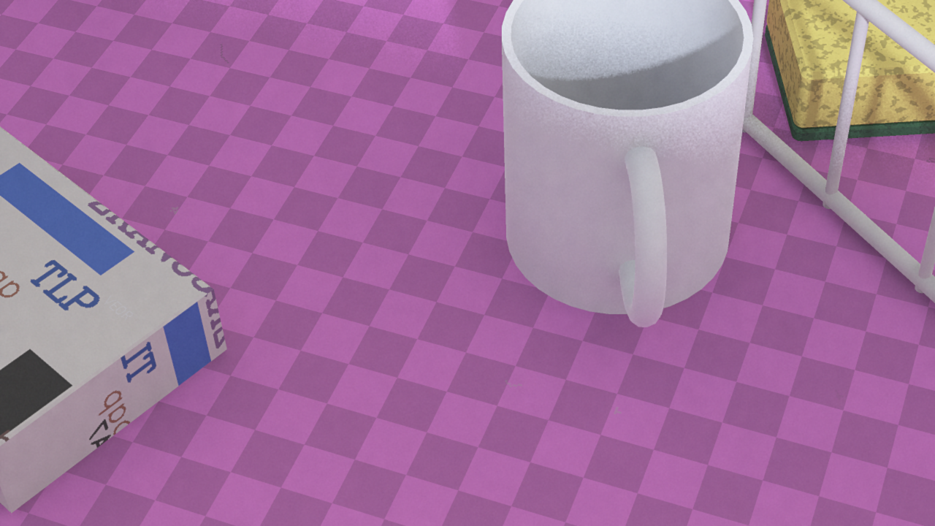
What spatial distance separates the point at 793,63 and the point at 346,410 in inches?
8.45

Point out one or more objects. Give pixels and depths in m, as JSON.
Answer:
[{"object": "mug", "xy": [622, 152], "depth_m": 0.512}]

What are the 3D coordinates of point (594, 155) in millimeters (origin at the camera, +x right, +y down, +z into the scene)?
(40, -34, 515)

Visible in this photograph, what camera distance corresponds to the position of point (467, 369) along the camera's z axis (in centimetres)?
55.4

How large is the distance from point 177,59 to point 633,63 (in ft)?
0.64

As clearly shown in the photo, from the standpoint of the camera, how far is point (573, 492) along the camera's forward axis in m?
0.52

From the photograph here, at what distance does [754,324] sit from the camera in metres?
0.56

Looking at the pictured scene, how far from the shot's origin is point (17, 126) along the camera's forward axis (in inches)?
25.38

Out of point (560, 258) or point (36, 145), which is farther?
point (36, 145)

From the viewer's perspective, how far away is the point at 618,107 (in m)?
0.60

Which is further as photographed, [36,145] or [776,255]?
[36,145]

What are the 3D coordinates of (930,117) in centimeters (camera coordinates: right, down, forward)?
(17.3, -5.5, 61.7)

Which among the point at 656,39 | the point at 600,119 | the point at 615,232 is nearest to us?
the point at 600,119

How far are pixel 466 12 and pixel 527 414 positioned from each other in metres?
0.21

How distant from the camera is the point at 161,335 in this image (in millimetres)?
532

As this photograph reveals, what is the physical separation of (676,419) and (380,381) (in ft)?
0.33

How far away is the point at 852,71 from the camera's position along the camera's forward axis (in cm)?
55.1

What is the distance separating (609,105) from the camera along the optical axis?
0.60 m
